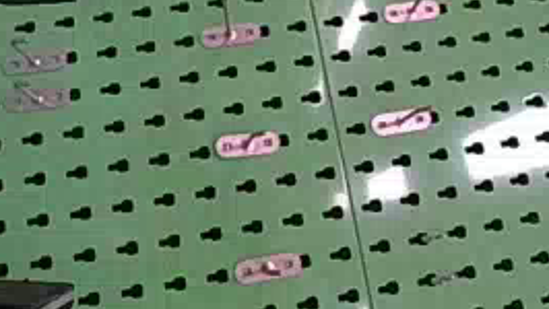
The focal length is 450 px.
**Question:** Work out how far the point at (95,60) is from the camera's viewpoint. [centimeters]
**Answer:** 64.0 cm.

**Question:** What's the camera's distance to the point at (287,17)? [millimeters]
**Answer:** 669 mm.

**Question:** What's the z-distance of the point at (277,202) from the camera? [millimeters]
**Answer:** 626 mm.

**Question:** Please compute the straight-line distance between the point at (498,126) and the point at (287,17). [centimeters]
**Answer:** 35.8 cm.

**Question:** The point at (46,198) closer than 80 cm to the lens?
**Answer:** Yep.

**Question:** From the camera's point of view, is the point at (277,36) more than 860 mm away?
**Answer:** Nope.

